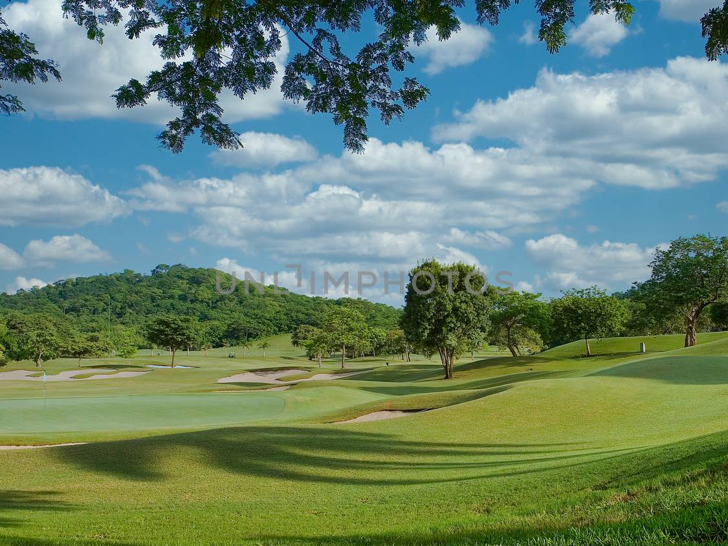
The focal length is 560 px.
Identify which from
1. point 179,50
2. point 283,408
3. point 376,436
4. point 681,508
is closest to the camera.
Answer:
point 681,508

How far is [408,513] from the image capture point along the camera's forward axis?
9.20m

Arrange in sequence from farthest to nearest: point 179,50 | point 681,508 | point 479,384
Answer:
point 479,384
point 179,50
point 681,508

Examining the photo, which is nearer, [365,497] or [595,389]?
[365,497]

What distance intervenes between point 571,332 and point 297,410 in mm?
40970

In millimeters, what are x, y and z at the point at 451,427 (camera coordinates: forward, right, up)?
(17761, 2767, -4913)

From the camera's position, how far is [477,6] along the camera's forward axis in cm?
818

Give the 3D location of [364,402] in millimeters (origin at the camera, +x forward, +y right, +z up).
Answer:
(32877, 3, -7576)

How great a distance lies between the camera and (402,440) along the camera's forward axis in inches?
641

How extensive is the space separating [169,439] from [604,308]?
176 ft

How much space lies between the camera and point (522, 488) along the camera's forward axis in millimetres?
9969

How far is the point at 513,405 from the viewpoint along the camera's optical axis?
20036 mm

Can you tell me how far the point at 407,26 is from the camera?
7802 millimetres

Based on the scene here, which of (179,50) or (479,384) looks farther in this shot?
(479,384)

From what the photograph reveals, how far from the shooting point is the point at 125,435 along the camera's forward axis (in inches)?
823

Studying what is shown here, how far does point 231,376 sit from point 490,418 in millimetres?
45446

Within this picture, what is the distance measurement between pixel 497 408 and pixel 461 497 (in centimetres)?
1023

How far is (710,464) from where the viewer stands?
25.7 ft

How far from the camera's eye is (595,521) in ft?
20.4

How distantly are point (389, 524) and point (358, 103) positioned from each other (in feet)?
20.7

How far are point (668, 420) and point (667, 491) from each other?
11305 mm

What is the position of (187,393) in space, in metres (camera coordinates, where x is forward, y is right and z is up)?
(39.68, -12.50, -8.51)

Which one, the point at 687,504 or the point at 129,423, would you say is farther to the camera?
the point at 129,423
